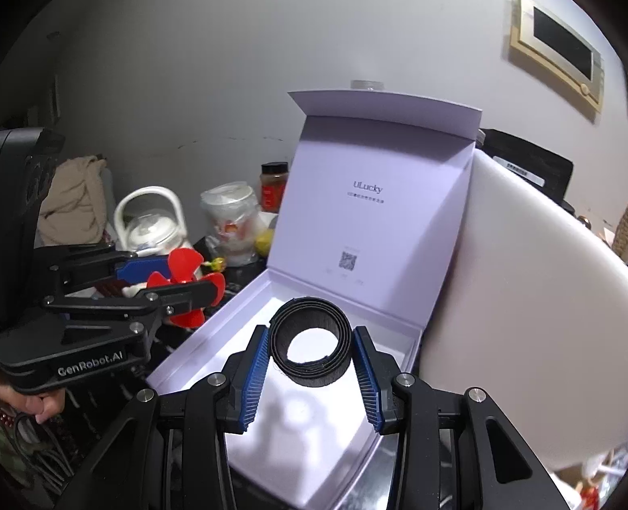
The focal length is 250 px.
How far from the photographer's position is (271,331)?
0.373 feet

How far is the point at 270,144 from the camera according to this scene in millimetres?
514

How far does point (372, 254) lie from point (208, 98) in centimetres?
56.3

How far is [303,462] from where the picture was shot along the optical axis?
0.182 m

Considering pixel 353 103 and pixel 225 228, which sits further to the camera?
pixel 225 228

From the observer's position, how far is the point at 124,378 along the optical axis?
0.238 metres

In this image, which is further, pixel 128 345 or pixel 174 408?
pixel 128 345

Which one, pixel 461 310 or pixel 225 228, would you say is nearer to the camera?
pixel 461 310

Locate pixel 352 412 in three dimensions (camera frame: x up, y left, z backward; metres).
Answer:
(-0.171, -0.042, -0.227)

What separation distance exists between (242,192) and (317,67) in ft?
0.958

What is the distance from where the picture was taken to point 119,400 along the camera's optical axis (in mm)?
208

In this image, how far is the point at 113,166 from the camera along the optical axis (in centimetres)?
79.3

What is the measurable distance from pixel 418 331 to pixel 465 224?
0.421 feet

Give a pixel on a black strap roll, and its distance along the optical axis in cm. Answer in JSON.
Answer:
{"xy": [310, 346], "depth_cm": 30.0}

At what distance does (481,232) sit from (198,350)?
325 millimetres

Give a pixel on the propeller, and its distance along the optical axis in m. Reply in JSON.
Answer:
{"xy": [185, 264], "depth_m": 0.142}

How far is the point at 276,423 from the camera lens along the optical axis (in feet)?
0.714

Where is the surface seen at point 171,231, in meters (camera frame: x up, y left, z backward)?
(0.030, 0.174, -0.266)

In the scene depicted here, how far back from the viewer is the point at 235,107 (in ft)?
1.604
